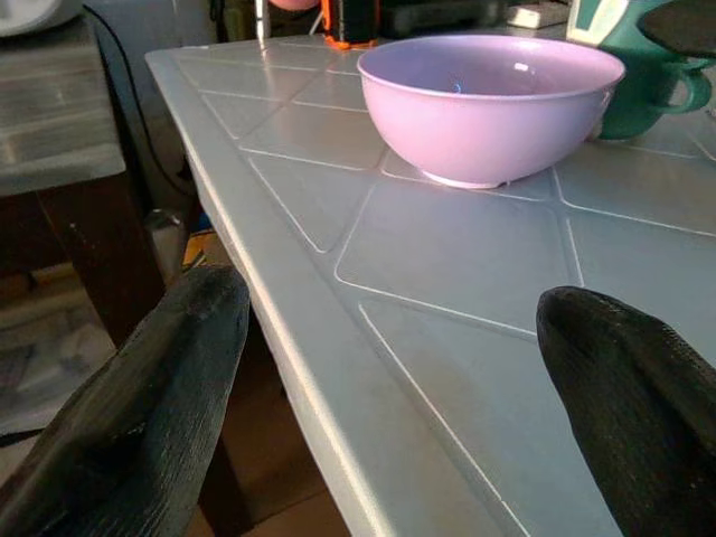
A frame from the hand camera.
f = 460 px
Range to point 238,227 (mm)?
243
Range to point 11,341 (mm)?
791
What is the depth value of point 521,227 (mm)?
235
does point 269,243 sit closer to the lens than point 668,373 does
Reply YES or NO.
NO.
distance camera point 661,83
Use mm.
287
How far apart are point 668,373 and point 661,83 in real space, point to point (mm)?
299
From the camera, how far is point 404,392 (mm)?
153
